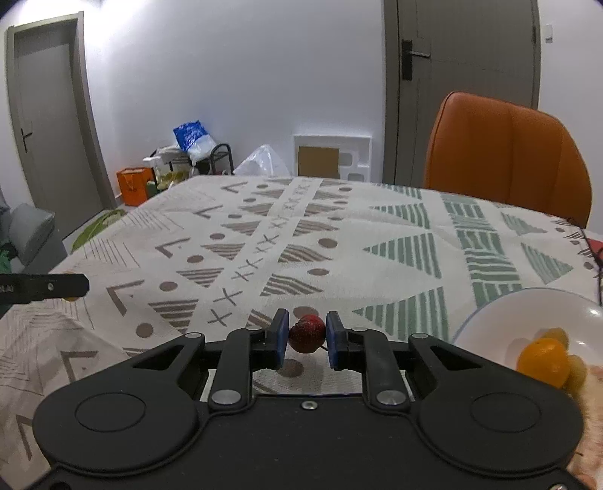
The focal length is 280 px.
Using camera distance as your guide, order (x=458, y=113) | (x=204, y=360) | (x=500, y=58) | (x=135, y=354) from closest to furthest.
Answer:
1. (x=204, y=360)
2. (x=135, y=354)
3. (x=458, y=113)
4. (x=500, y=58)

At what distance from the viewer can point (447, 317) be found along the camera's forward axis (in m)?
0.19

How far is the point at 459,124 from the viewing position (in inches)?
19.83

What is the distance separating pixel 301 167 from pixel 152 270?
1500 mm

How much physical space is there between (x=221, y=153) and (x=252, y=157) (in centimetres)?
32.1

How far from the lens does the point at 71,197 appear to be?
72.81 inches

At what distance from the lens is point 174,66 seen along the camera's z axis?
1.54 metres

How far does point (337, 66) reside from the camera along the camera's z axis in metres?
1.32

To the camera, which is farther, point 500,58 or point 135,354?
point 500,58

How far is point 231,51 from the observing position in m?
1.40

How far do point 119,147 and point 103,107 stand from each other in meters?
0.45

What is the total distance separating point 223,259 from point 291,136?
153.6 cm

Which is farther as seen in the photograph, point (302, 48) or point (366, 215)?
point (302, 48)

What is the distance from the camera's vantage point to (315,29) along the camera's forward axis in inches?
48.13

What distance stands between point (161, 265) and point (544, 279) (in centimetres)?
40.0

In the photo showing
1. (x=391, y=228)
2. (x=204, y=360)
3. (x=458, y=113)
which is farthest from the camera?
(x=458, y=113)

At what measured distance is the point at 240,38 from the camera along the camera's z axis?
1.34 metres

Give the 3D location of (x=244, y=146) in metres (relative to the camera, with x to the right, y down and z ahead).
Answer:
(-0.440, -0.688, 1.764)

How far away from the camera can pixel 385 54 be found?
120.1cm

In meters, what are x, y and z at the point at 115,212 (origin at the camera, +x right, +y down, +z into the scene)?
(-1.850, -0.346, 2.197)

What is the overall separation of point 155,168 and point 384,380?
220.7 cm

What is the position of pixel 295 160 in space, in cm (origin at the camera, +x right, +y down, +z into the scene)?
(-8.6, -54.4, 166.7)

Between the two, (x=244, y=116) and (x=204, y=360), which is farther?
(x=244, y=116)
